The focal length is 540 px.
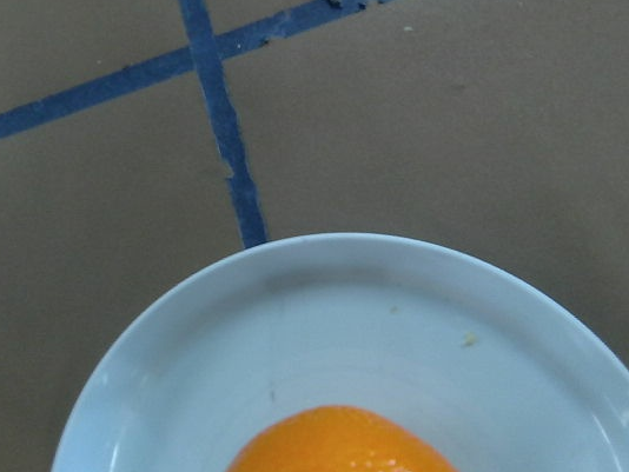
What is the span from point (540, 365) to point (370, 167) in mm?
81

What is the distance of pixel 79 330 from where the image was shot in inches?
7.69

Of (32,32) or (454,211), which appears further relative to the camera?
(32,32)

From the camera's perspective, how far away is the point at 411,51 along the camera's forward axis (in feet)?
0.611

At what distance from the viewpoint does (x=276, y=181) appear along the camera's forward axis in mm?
189

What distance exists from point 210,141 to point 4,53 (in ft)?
0.309

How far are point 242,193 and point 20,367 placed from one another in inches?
4.10

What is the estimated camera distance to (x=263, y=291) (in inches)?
6.96

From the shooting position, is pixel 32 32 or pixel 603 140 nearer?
pixel 603 140

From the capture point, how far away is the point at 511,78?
0.594 ft

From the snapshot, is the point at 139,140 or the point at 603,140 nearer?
the point at 603,140

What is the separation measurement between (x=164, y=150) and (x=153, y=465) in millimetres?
109

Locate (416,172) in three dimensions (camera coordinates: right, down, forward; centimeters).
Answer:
(3.4, -2.1, 18.3)

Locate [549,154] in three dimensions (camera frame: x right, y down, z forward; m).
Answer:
(0.076, -0.026, 0.178)

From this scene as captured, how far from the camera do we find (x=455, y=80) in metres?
0.183

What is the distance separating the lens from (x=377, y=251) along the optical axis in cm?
16.6

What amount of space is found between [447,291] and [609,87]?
0.278 ft

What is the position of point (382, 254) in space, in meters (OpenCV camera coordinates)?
(0.020, 0.006, 0.166)

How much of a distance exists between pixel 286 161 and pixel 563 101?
93 mm

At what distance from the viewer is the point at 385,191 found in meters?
0.184

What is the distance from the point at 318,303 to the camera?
179 mm
